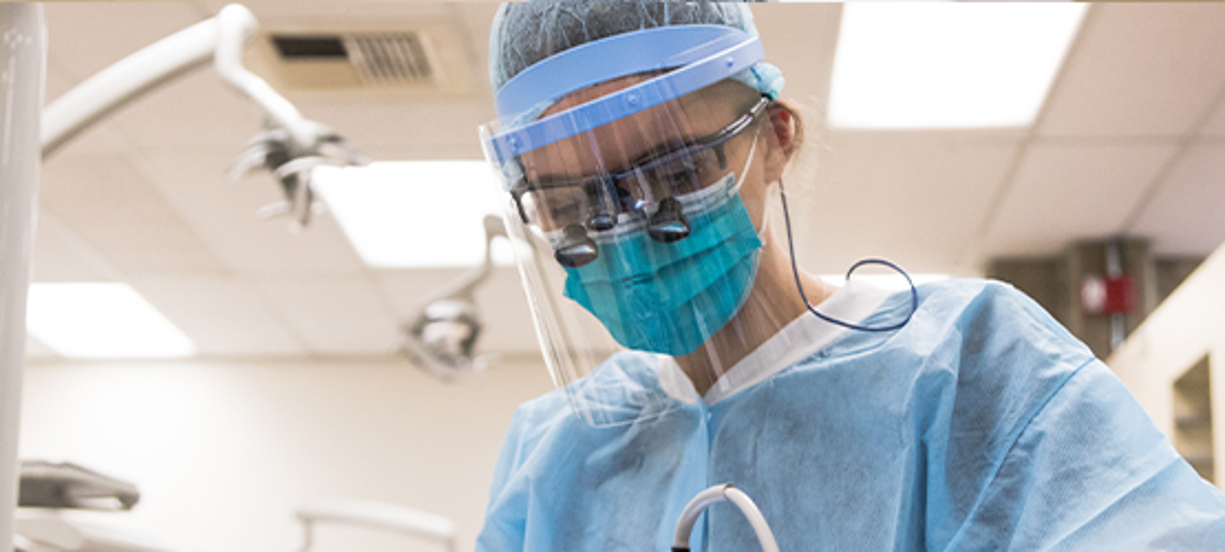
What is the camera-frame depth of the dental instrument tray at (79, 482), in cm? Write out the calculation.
Edges: (18, 484), (137, 488)
Physical size parallel to the image plane: about 10.9 cm
Apparent size = sqrt((137 - 18)^2 + (488 - 484)^2) = 119 px
Focal length: about 1050 px
Depth = focal length * physical size / apparent size = 1050 * 10.9 / 119 = 96.2 cm
